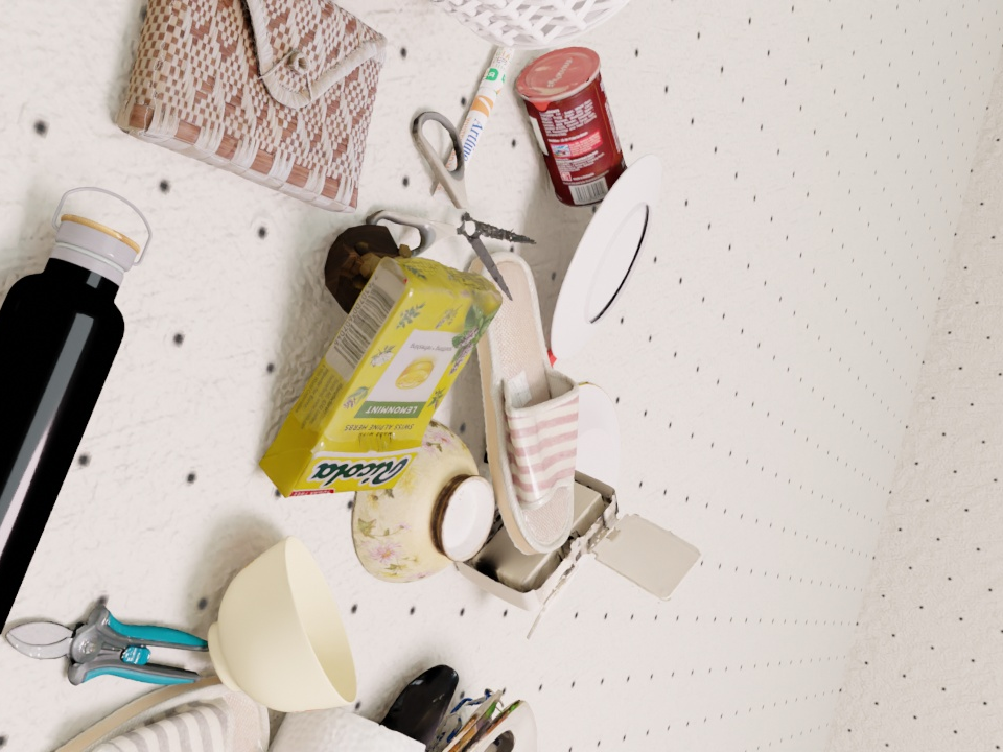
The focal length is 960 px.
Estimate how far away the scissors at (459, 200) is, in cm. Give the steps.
Edge pixels: (420, 112), (512, 298)
Real size parallel to the image plane: about 16.1 cm
Size in the image = sqrt((512 - 420)^2 + (298 - 112)^2) = 208 px
Distance = focal length * real size / size in the image = 960 * 16.1 / 208 = 74.3 cm
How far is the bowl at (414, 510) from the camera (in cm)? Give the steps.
Edge pixels: (365, 571), (477, 465)
Real size parallel to the image plane: about 12.7 cm
Size in the image = sqrt((477 - 365)^2 + (571 - 465)^2) = 154 px
Distance = focal length * real size / size in the image = 960 * 12.7 / 154 = 79.2 cm
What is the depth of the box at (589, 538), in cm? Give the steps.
Edge pixels: (642, 516), (527, 637)
Real size parallel to the image plane: about 15.2 cm
Size in the image = sqrt((642 - 527)^2 + (637 - 516)^2) = 167 px
Distance = focal length * real size / size in the image = 960 * 15.2 / 167 = 87.4 cm
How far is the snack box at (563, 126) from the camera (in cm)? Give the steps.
Edge pixels: (551, 50), (589, 205)
Real size parallel to the image plane: about 14.0 cm
Size in the image = sqrt((589 - 551)^2 + (205 - 50)^2) = 160 px
Distance = focal length * real size / size in the image = 960 * 14.0 / 160 = 84.0 cm
